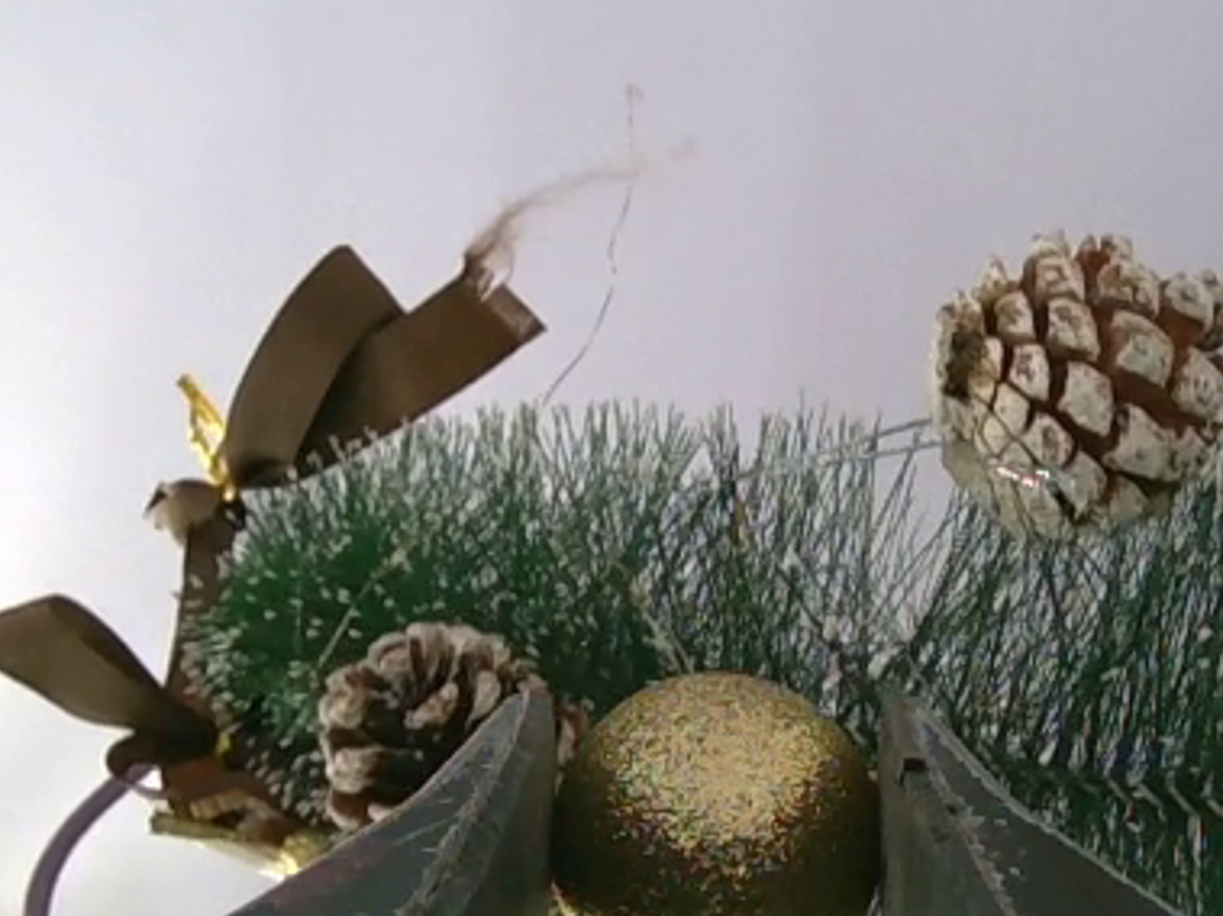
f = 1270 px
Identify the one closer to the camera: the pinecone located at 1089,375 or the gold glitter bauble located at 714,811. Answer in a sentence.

The nearer one is the gold glitter bauble.

